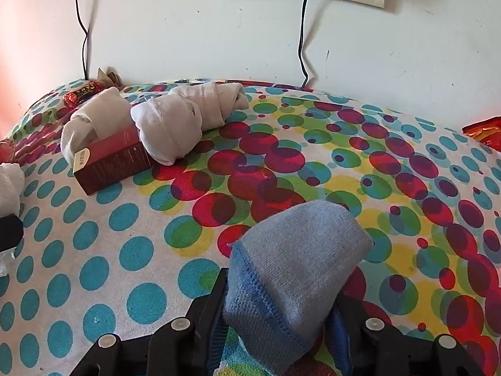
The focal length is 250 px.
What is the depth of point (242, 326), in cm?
8.1
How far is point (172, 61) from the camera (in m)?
0.269
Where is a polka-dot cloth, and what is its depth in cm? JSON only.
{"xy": [121, 245], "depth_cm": 13.6}
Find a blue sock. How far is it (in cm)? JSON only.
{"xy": [293, 270], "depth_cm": 8.4}
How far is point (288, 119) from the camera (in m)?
0.221
